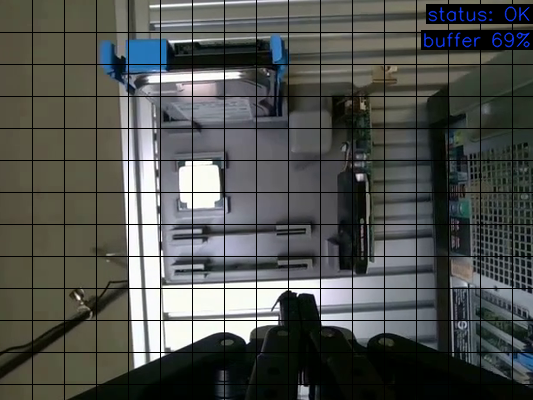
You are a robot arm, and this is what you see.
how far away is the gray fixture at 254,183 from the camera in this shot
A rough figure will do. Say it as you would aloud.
three hundred sixty-five millimetres

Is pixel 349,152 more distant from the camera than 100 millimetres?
yes

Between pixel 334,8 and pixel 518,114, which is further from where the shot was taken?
pixel 334,8

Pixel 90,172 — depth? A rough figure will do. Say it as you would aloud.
one thousand two hundred fifty millimetres

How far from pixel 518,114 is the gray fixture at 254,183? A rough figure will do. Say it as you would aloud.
two hundred thirty-four millimetres

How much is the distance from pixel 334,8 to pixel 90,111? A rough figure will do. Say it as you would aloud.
one thousand one hundred forty-two millimetres

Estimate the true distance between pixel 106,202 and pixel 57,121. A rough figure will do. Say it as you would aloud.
three hundred fifty-two millimetres

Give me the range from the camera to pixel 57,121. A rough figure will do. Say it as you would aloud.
one thousand two hundred fifty-eight millimetres

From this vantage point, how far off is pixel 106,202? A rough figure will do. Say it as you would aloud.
one thousand two hundred forty-six millimetres

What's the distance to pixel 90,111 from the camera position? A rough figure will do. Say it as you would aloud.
one thousand two hundred fifty-two millimetres

